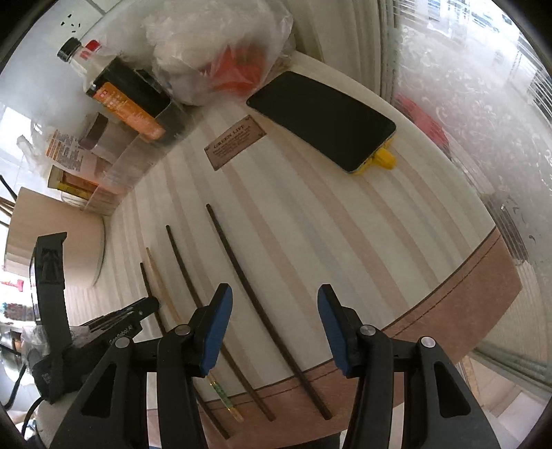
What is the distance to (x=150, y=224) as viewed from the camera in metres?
0.260

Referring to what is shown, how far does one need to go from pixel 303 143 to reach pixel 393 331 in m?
0.200

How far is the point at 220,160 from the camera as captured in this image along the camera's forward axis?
241mm

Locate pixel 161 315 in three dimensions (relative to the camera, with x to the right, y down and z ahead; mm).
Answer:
(-138, 99, 221)

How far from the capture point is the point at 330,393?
0.486 feet

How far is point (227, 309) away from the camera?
0.103m

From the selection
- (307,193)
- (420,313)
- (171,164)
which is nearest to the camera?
(420,313)

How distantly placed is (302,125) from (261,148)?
0.173 feet

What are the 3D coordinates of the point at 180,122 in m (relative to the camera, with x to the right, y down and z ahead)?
(-0.143, -0.168, 0.268)

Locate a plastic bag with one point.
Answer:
(220,48)

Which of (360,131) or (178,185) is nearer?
(360,131)

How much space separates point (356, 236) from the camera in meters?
0.175

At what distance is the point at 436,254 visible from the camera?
0.480 feet

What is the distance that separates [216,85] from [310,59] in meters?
0.144

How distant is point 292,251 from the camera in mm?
190

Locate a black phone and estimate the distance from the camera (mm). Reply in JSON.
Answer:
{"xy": [321, 117], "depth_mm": 198}

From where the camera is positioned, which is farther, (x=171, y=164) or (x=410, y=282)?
(x=171, y=164)

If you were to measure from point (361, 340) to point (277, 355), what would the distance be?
0.424 feet

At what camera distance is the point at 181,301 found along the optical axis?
0.216m

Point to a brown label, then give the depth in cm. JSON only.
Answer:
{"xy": [236, 142], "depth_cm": 24.0}
